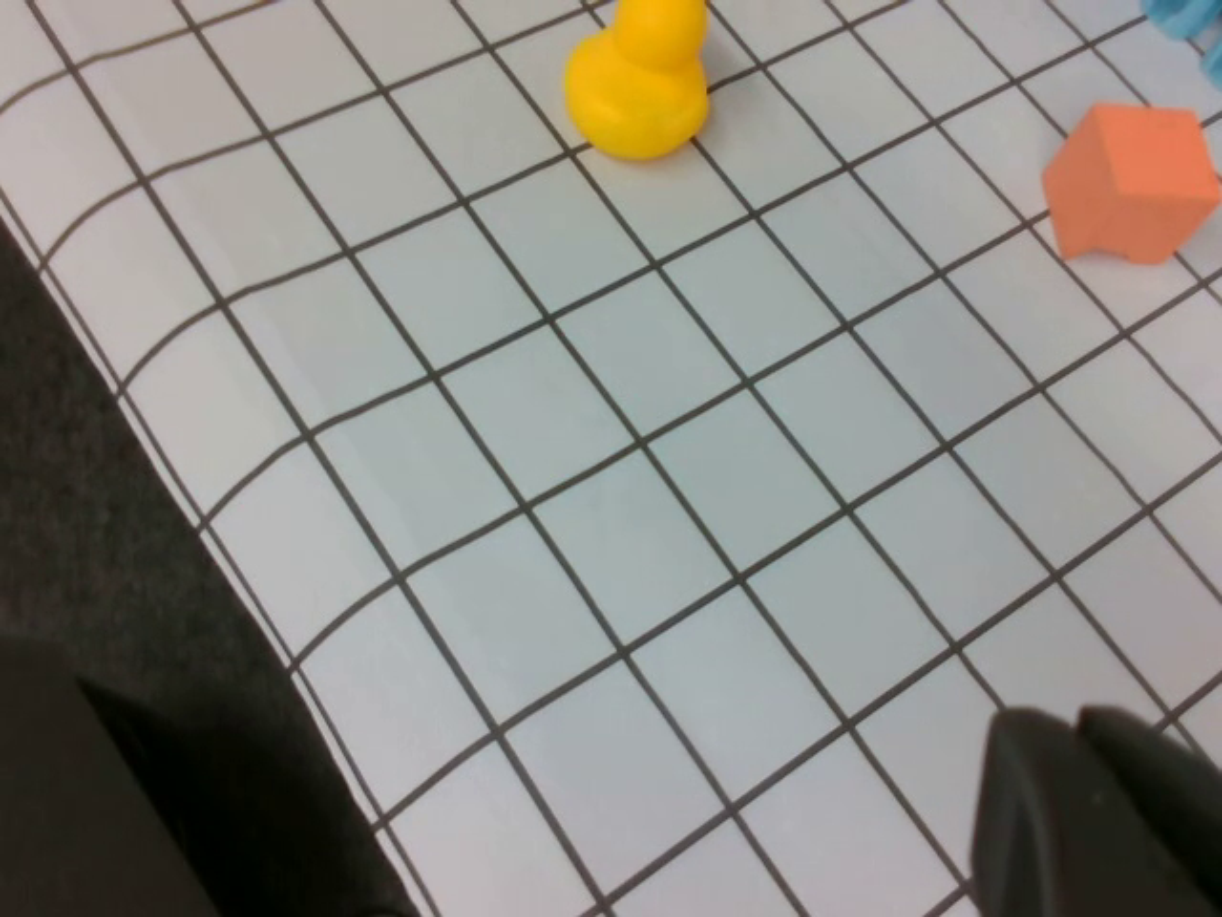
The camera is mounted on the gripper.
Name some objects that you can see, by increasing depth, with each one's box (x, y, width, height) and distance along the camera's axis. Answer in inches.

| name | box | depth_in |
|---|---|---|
| orange block | [1043, 103, 177, 161] | 13.9 |
| yellow rubber duck | [565, 0, 143, 160] | 14.0 |

